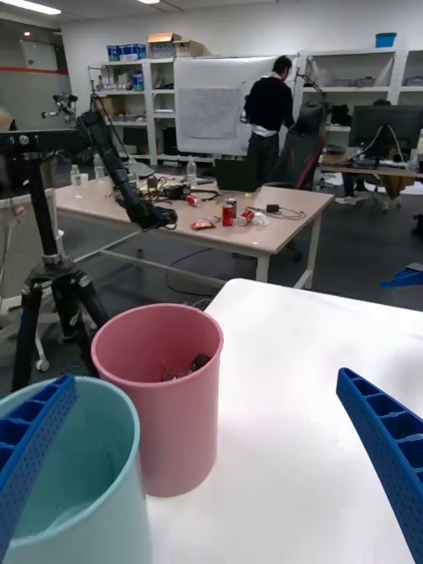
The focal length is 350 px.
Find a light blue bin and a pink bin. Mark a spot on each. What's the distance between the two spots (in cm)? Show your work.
Light blue bin: at (79, 493), depth ≈ 43.9 cm
Pink bin: at (176, 423), depth ≈ 40.7 cm
Difference in the image plane ≈ 16.5 cm
Depth difference = 43.9 - 40.7 = 3.2 cm
Total distance = √(difference in the image plane² + depth difference²) = √(16.5² + 3.2²) = 16.8 cm
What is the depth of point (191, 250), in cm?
333.0
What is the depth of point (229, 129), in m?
5.844
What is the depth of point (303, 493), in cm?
48.5
